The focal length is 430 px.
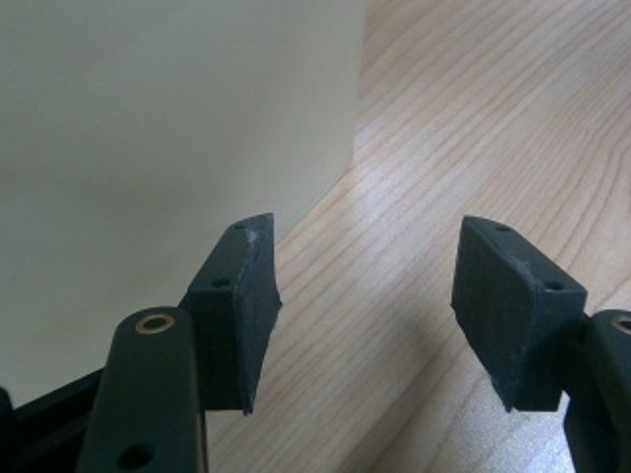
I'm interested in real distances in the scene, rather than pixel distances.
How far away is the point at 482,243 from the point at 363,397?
50 millimetres

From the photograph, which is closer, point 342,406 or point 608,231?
point 342,406

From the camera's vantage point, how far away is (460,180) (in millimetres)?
143

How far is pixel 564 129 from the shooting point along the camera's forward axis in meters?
0.152

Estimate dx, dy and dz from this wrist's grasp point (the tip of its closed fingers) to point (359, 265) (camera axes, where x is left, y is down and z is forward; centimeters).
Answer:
(-0.1, 0.1, 1.5)

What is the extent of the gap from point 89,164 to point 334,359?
2.97 inches

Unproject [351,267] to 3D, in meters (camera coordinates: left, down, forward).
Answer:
(-0.011, 0.009, 0.128)

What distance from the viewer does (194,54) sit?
7.1 cm

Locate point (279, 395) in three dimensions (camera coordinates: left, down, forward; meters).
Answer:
(0.009, 0.041, 0.110)

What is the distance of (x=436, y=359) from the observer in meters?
0.112

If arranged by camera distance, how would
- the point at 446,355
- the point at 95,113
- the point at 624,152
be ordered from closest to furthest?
the point at 95,113 < the point at 446,355 < the point at 624,152

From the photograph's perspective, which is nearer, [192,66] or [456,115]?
[192,66]

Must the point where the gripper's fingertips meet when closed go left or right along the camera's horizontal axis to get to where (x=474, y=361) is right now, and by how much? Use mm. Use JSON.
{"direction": "right", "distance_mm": 29}

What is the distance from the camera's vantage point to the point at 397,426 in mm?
104

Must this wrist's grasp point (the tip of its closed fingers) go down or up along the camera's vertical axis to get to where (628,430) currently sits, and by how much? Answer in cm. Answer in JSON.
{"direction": "down", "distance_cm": 1.6}

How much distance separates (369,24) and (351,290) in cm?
13.4

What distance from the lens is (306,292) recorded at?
0.125m

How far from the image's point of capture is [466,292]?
0.094m

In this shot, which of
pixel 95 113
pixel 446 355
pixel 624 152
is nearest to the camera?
pixel 95 113

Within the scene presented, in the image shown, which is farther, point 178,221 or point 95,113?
point 178,221

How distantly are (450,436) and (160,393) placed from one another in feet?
0.251

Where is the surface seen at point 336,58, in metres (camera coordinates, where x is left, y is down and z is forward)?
(-0.005, -0.045, 0.108)

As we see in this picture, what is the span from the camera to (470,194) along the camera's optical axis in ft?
0.458

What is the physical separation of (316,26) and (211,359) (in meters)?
0.073

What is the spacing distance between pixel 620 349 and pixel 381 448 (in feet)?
0.200

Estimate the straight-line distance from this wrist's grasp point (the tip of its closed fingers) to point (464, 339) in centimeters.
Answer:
3.4

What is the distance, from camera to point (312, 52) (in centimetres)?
9.9
